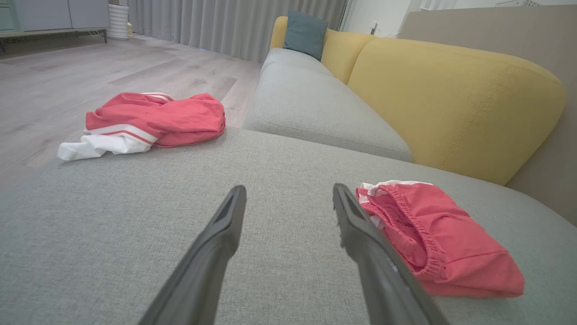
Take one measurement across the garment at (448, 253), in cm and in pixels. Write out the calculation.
Actual span ≈ 17.8 cm
Edge pixels: (375, 185), (494, 296)
Span in the image = √((494 - 375)² + (296 - 185)²) = 163 px
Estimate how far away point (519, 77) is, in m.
0.546
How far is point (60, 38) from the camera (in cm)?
207.4
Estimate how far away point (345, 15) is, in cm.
299.5
